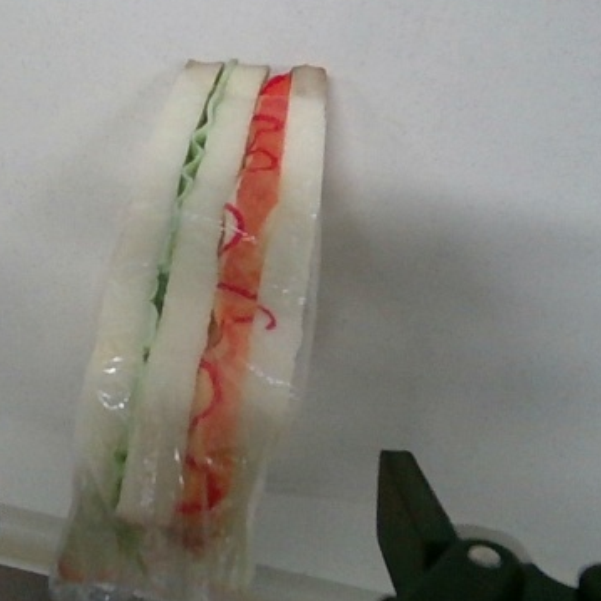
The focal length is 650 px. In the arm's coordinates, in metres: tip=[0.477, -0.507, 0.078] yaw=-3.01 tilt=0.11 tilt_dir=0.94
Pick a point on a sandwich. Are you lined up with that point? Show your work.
Sandwich: at (211, 327)
Going straight down, the gripper lands at: (192, 459)
Error right in the image ≈ 0.006 m
Error up in the image ≈ 0.039 m
Image right, in the arm's axes = (cos(yaw), sin(yaw)) = (cos(-3.01), sin(-3.01)) = (-0.991, -0.131)
Image up, in the arm's axes = (-sin(yaw), cos(yaw)) = (0.131, -0.991)
Move = error right × image right + error up × image up = 0.006 × (-0.991, -0.131) + 0.039 × (0.131, -0.991) = (-0.001, -0.039) m
Target = tip + move = (0.477, -0.507) + (-0.001, -0.039) = (0.476, -0.546) m
Distance to move = √((-0.001)² + (-0.039)²) = 0.039 m
Lined up (within 0.02 m)? 0.039 ≥ 0.02, so no
